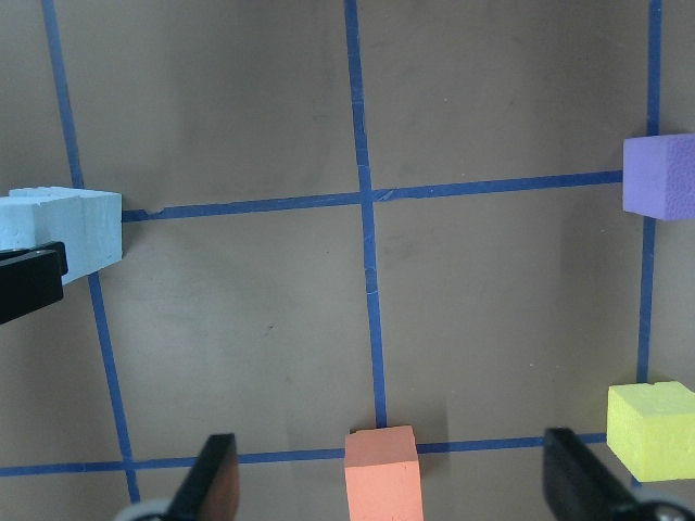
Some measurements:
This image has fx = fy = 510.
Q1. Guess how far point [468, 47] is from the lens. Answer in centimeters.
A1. That's 40 cm.

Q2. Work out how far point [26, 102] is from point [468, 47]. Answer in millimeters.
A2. Estimated: 365 mm.

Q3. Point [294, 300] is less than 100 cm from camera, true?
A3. yes

